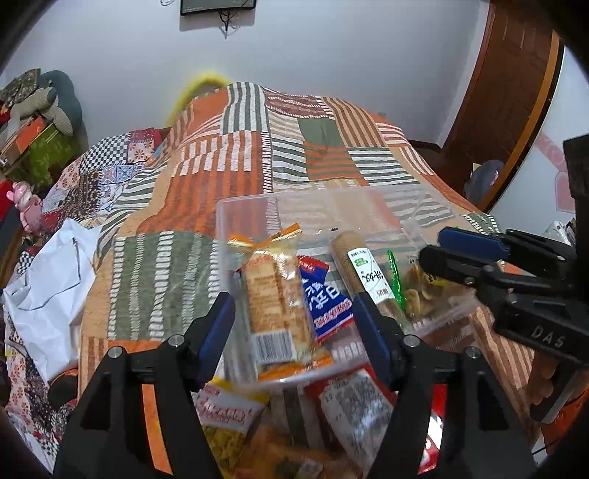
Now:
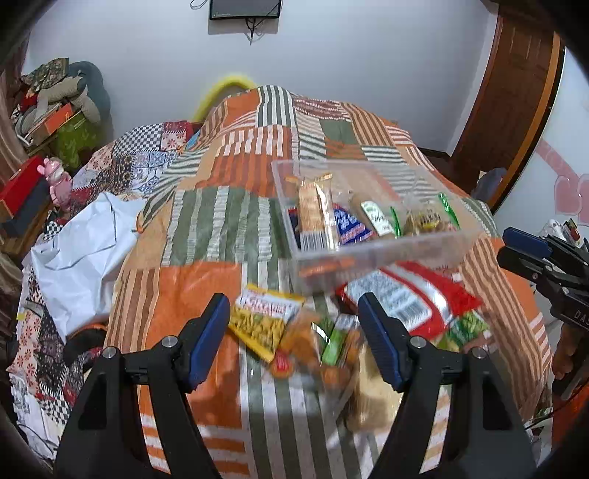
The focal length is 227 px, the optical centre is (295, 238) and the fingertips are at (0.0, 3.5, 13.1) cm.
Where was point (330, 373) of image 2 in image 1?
out of view
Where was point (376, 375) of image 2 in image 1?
out of view
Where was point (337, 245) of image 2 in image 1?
[306, 349]
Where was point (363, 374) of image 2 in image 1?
out of view
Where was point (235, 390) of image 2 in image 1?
out of view
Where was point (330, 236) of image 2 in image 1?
[295, 339]
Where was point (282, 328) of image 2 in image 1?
[240, 444]
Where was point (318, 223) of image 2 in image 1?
[277, 318]
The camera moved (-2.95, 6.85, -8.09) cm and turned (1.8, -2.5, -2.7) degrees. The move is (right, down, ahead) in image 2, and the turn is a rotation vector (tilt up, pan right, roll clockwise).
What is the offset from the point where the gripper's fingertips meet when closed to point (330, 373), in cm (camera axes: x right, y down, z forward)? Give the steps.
Match in image 1: out of view, so can't triangulate
Depth by eye ≈ 13.6 cm
Right of the camera ≈ 2.4 cm
Down from the camera ≈ 9.4 cm
From the fingertips = (right, down, depth) - fingertips = (2.4, 9.4, 13.6) - (0.0, 3.5, 13.1) = (2.4, 5.9, 0.5) cm
Would the fingertips close on that exact spot? no
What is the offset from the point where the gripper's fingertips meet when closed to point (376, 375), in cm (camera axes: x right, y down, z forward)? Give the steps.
Match in image 1: out of view, so can't triangulate
Depth by eye ≈ 14.7 cm
Right of the camera ≈ 6.4 cm
Down from the camera ≈ 10.8 cm
From the fingertips = (right, down, depth) - fingertips = (6.4, 10.8, 14.7) - (0.0, 3.5, 13.1) = (6.4, 7.3, 1.6) cm
Would the fingertips close on that exact spot? no
